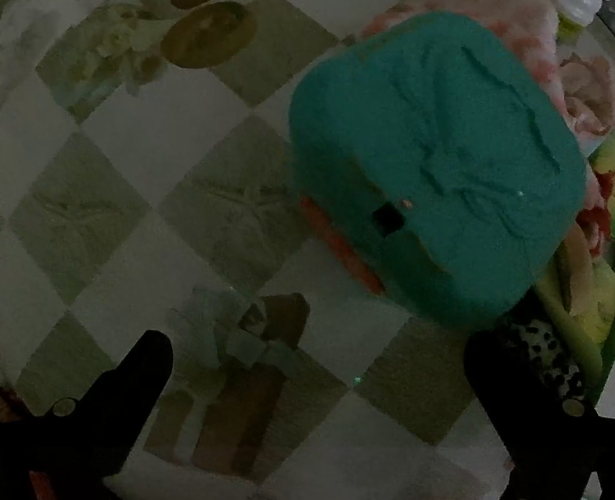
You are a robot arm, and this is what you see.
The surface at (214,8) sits 5.9 inches from the camera.
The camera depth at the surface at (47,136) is 5.3 inches.
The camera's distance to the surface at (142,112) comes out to 5.6 inches.
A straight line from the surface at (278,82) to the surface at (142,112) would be 2.7 inches long.
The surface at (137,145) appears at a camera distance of 5.6 inches.
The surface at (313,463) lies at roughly 5.5 inches from the camera.
